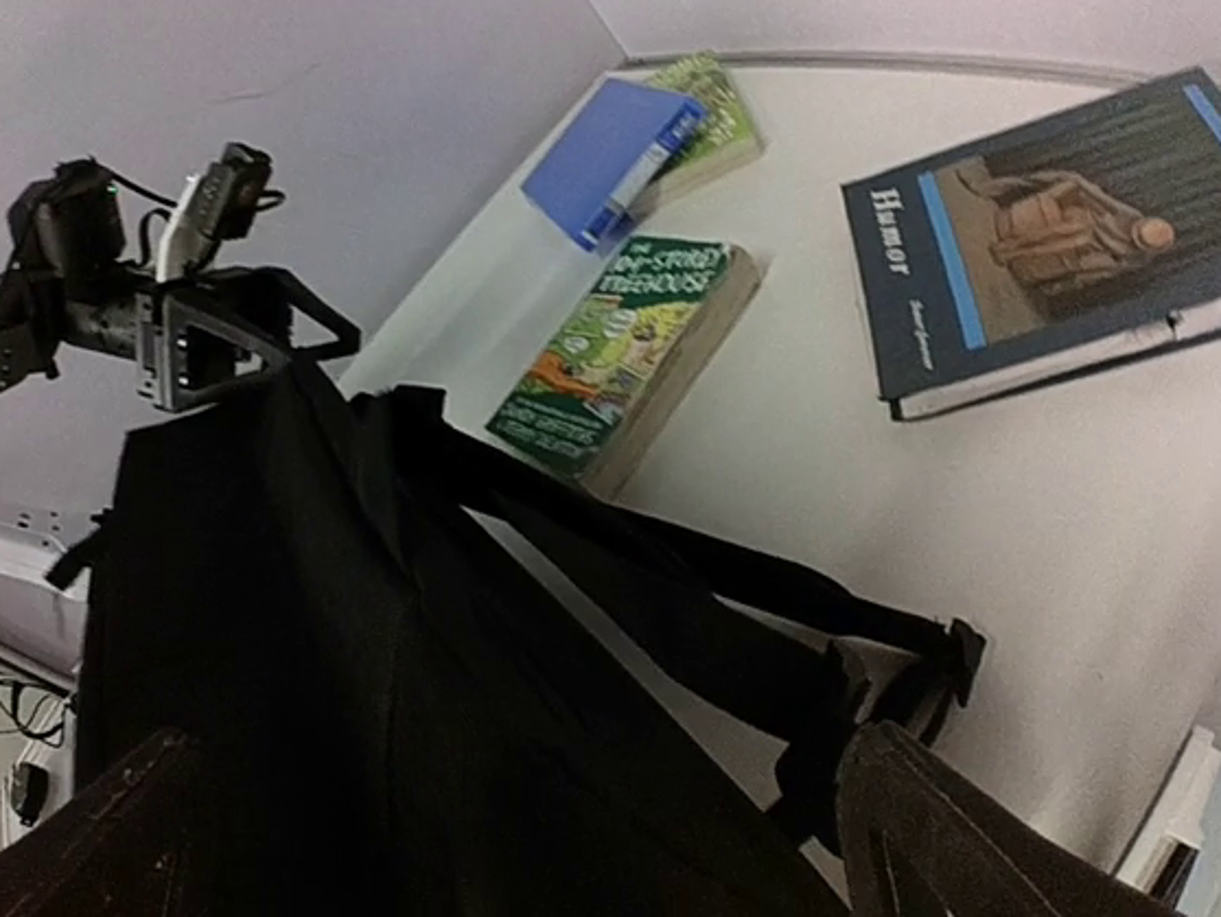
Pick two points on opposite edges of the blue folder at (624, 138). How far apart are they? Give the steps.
True size ≈ 15.8 cm
Edge pixels: (556, 224), (663, 90)
Apparent size = √((663 − 556)² + (224 − 90)²) = 171 px
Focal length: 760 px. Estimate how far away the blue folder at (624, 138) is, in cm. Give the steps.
Depth = focal length × true size / apparent size = 760 × 15.8 / 171 = 70.2 cm
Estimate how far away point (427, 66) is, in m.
0.782
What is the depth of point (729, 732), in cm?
34.5
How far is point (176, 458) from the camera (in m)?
0.353
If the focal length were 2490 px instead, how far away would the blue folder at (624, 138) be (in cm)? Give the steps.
Depth = focal length × true size / apparent size = 2490 × 15.8 / 171 = 230.1 cm
